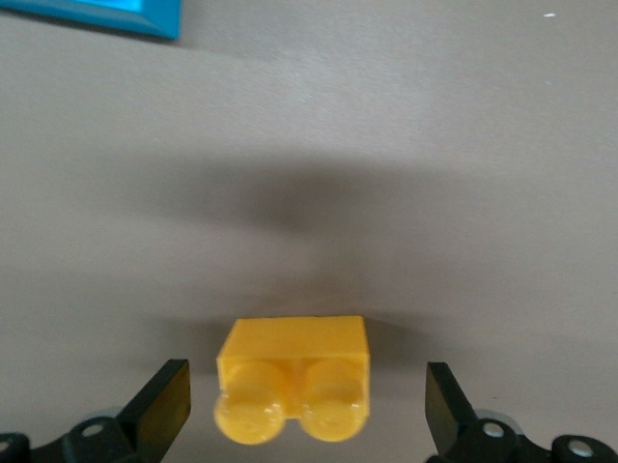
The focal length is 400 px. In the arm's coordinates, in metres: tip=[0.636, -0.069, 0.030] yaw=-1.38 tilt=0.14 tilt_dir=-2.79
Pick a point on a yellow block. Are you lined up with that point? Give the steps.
Yellow block: pixel (296, 377)
Going straight down, the gripper lands at: (311, 351)
Error right in the picture: about -0.006 m
Error up in the picture: about -0.011 m
Picture right, in the arm's axes = (cos(yaw), sin(yaw)) = (cos(-1.38), sin(-1.38)) = (0.190, -0.982)
Picture up, in the arm's axes = (-sin(yaw), cos(yaw)) = (0.982, 0.190)
Move = error right * picture right + error up * picture up = -0.006 * (0.190, -0.982) + (-0.011) * (0.982, 0.190) = (-0.012, 0.004) m
Goal = tip + move = (0.636, -0.069) + (-0.012, 0.004) = (0.624, -0.065) m
Distance to move = sqrt((-0.012)^2 + 0.004^2) = 0.013 m
Lined up (within 0.02 m)? 0.013 < 0.02, so yes
